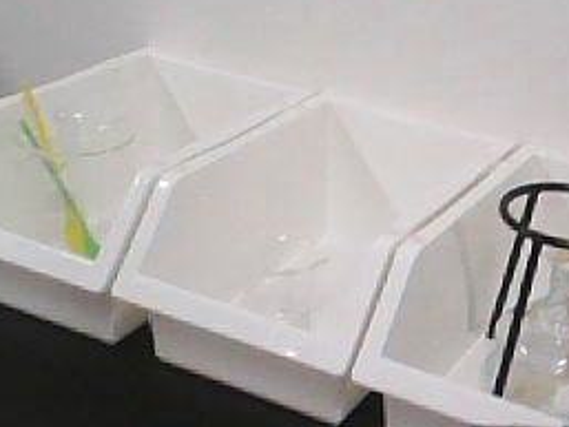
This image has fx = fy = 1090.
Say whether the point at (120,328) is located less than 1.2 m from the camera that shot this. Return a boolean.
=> True
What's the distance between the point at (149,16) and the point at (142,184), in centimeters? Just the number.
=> 24.3
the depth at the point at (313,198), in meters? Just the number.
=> 0.795
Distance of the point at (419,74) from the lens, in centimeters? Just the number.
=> 75.8
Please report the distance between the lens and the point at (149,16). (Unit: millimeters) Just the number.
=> 868
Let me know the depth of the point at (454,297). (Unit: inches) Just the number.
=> 25.8
